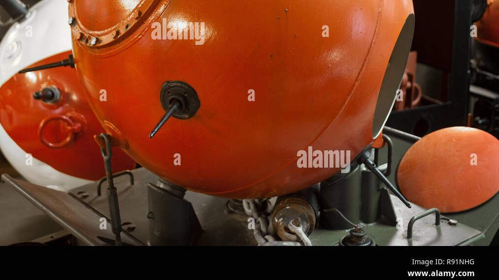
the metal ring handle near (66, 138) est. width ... 0.15 m
